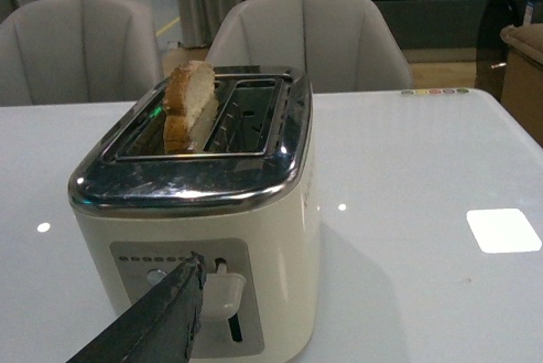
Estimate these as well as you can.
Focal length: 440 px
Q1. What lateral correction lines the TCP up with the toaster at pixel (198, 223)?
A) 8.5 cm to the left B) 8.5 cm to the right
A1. A) 8.5 cm to the left

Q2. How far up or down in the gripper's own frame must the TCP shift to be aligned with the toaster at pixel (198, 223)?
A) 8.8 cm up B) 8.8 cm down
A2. B) 8.8 cm down

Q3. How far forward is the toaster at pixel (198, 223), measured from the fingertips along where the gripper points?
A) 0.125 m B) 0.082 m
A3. A) 0.125 m

